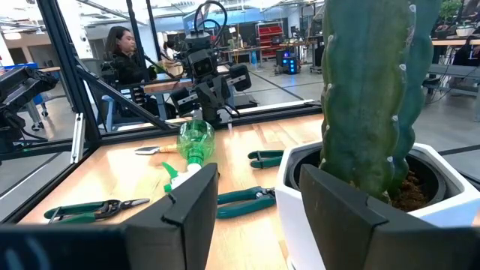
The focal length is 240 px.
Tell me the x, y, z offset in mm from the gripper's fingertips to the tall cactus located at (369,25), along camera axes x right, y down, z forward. (68, -83, 37)
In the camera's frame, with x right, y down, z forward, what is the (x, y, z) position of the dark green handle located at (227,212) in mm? (-17, 118, 363)
